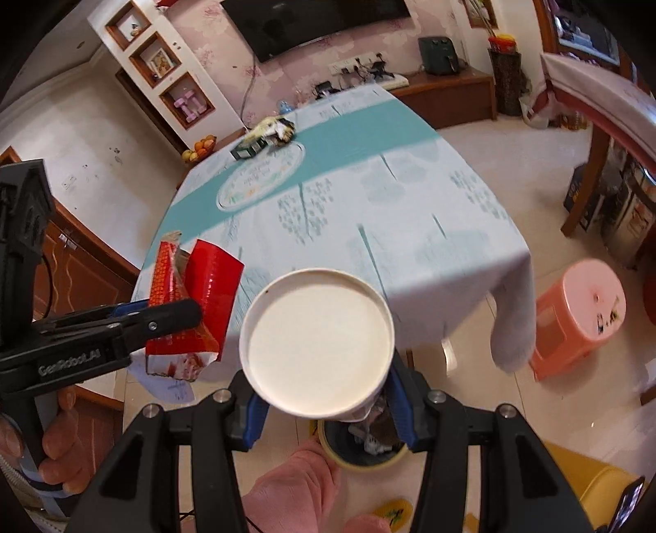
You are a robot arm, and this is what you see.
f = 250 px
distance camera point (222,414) 0.073 metres
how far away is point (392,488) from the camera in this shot 0.574 metres
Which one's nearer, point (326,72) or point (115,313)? point (115,313)
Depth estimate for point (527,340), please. 0.244 metres
